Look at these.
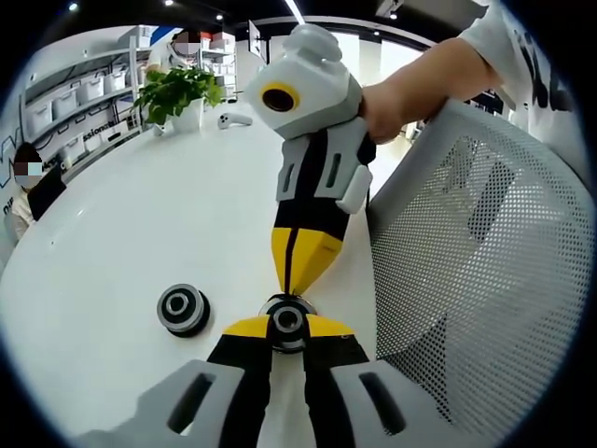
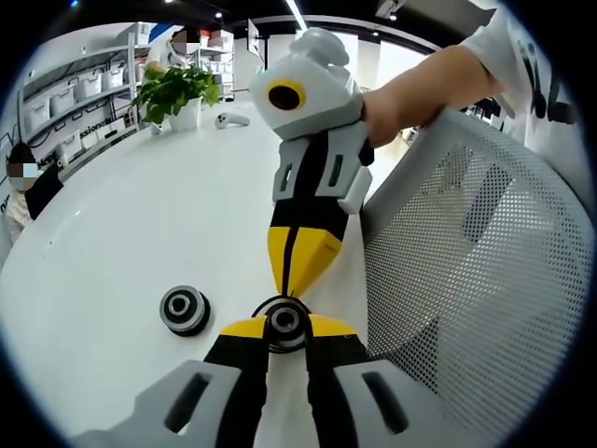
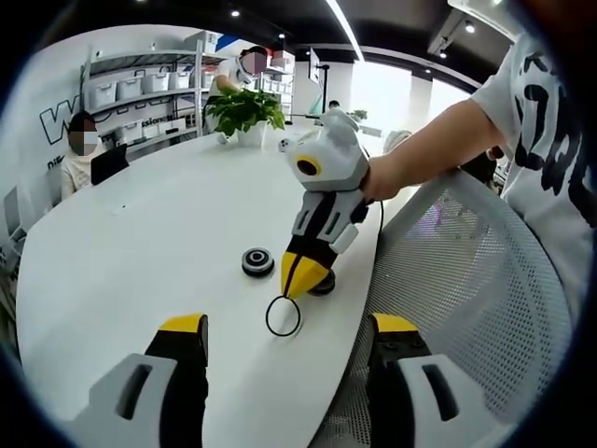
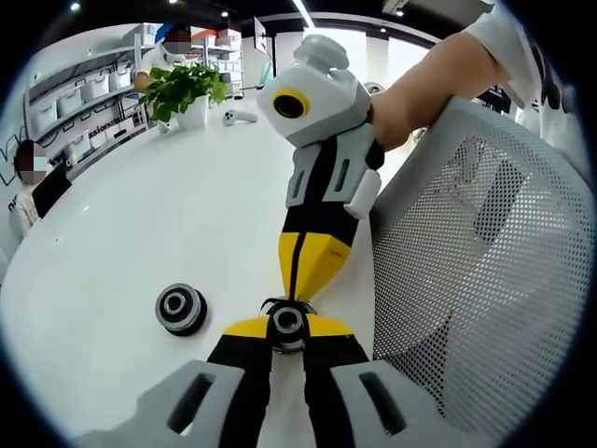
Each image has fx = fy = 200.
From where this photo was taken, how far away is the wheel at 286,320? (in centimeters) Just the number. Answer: 12.4
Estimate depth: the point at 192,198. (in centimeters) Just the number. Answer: 26.2
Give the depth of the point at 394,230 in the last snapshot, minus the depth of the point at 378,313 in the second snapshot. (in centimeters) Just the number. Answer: 4.3
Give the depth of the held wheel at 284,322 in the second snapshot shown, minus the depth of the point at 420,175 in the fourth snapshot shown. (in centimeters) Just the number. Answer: -5.7
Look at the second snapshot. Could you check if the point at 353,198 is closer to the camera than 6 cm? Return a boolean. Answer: false
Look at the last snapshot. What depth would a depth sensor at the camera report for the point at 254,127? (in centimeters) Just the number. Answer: 55.3
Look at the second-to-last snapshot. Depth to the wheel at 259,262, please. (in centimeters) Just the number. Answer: 25.2
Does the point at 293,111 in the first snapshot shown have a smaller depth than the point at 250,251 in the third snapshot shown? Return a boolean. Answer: true
